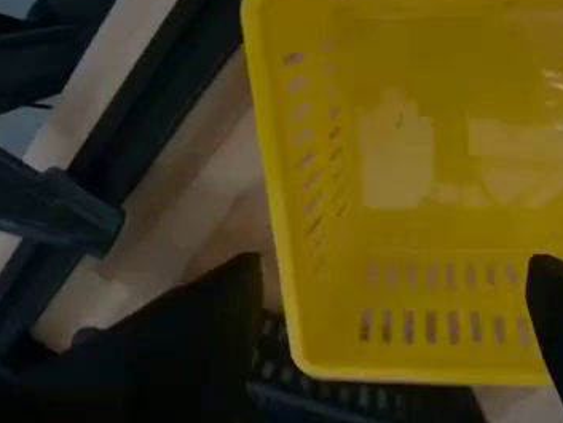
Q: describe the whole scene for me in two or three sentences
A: A yellow plastic basket with slotted sides takes up the right side of the view, and it looks empty. Dark gripper fingers poke in from the lower left and right edges. Behind them are a light wood-toned surface and some black bars or frame parts on the left, all fairly dimly lit.
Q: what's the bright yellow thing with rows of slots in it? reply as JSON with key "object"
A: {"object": "plastic basket"}
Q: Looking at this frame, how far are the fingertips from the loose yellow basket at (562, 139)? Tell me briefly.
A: About 9.1 cm straight-line.
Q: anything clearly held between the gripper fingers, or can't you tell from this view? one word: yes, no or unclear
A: unclear
